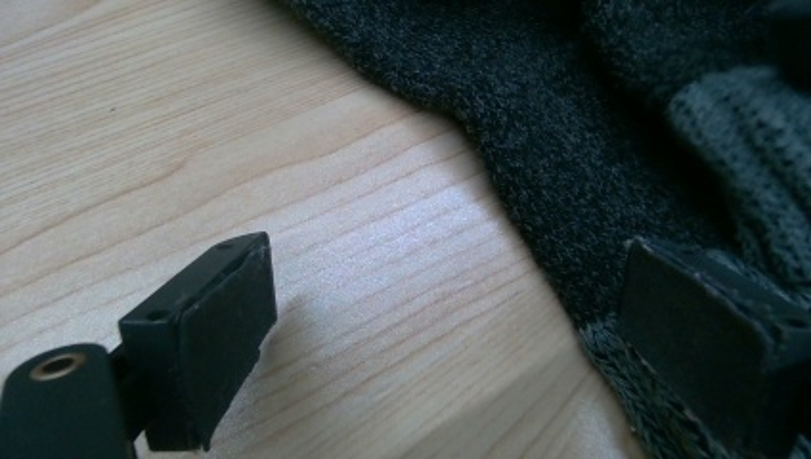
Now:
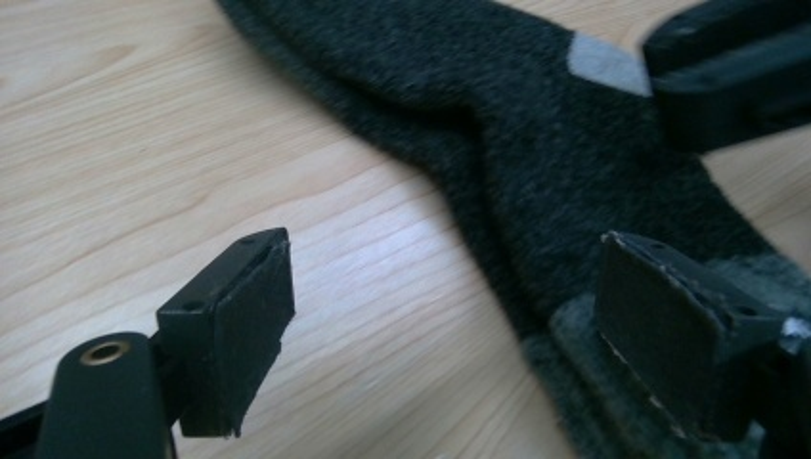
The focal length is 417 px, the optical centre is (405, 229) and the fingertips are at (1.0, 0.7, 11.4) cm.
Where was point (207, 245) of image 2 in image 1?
[184, 220]
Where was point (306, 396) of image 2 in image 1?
[302, 408]
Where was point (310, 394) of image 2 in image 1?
[307, 406]
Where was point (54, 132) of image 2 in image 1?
[13, 89]
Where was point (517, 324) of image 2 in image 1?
[573, 309]
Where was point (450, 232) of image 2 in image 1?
[483, 201]
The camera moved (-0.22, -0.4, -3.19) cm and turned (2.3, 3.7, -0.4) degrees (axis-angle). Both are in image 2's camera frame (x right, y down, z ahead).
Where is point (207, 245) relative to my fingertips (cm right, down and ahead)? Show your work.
Same point in image 1: (184, 220)
Lens distortion: small
Corrected for the turn = (184, 220) rotated by (-2.3, -3.7, 0.4) degrees = (148, 235)
Shift in x = 148 - 207 = -59 px
Pixels from centre = 148 - 405 = -257 px
Depth = (focal length × move right - pixels from centre × move ahead) / shift = (417 × (-0.22) - (-257) × (-3.19)) / (-59) = (-91.74 - 819.83) / (-59) = -911.57 / (-59) = 15.5 cm
Right of the camera = (x - centre x) × depth / focal length = (207 - 405) × 15.5 / 417 = -7.4 cm
Down from the camera = (y - centre y) × depth / focal length = (245 - 229) × 15.5 / 417 = 0.6 cm
From the fingertips = (right, down, depth) - fingertips = (-7.4, 0.6, 15.5) - (1.0, 0.7, 11.4) = (-8.4, -0.1, 4.1) cm
Is that point where the fingertips would close? no
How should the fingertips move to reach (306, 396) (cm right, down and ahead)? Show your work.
Same point in image 1: (302, 408)
Lens distortion: small
Corrected for the turn = (302, 408) rotated by (-2.3, -3.7, 0.4) degrees = (269, 431)
Shift in x = 269 - 306 = -37 px
Pixels from centre = 269 - 405 = -136 px
Depth = (focal length × move right - pixels from centre × move ahead) / shift = (417 × (-0.22) - (-136) × (-3.19)) / (-37) = (-91.74 - 433.84) / (-37) = -525.58 / (-37) = 14.2 cm
Right of the camera = (x - centre x) × depth / focal length = (306 - 405) × 14.2 / 417 = -3.4 cm
Down from the camera = (y - centre y) × depth / focal length = (396 - 229) × 14.2 / 417 = 5.7 cm
From the fingertips = (right, down, depth) - fingertips = (-3.4, 5.7, 14.2) - (1.0, 0.7, 11.4) = (-4.4, 5.0, 2.8) cm
Is that point where the fingertips would close? no
